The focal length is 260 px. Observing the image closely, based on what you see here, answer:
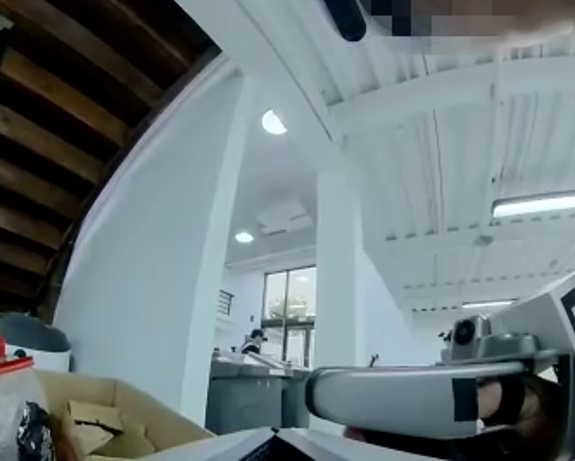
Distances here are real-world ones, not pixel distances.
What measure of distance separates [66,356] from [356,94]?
7.196 ft

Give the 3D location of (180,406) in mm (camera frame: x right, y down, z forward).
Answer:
(-292, 453, 549)

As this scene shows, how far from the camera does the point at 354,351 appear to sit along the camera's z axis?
121.4 centimetres

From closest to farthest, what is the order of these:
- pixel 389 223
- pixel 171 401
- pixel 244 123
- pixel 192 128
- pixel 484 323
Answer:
pixel 484 323 → pixel 171 401 → pixel 244 123 → pixel 192 128 → pixel 389 223

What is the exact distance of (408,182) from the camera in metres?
2.331

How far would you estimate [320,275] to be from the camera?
5.104 feet

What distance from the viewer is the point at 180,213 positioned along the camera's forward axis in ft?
3.267

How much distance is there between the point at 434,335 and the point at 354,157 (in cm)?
354.3

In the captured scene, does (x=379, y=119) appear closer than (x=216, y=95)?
No

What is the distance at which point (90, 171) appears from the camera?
139.0 cm

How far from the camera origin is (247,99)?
4.254 feet

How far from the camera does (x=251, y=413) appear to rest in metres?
0.887

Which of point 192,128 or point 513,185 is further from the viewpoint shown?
point 513,185

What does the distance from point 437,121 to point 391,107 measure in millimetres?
529

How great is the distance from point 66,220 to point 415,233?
3372mm

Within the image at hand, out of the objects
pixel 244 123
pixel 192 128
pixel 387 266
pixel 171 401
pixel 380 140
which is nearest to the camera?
pixel 171 401

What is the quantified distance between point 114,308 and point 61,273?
4.783ft

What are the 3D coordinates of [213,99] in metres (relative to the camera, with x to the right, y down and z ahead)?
(-0.399, -0.745, 1.432)

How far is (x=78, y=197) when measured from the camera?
148.1 cm

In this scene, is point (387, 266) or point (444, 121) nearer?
point (444, 121)

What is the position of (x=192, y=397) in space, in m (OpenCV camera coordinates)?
(-0.269, 0.450, 0.588)

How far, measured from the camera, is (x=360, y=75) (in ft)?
5.167

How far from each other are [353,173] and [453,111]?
2.764 ft
